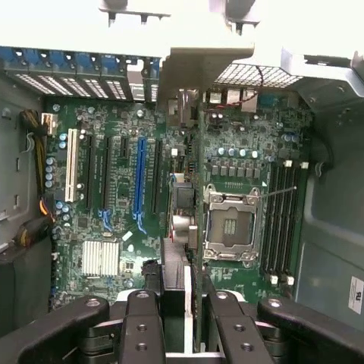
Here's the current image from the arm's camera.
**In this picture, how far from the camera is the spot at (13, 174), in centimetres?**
28.4cm.

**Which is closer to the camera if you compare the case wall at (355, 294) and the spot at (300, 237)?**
The case wall at (355, 294).

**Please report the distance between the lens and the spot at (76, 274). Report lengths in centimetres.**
36.2cm.

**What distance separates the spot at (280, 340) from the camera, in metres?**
0.102m.

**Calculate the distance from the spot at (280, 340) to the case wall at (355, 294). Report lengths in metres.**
0.229m.

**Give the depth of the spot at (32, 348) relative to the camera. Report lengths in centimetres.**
7.6cm.

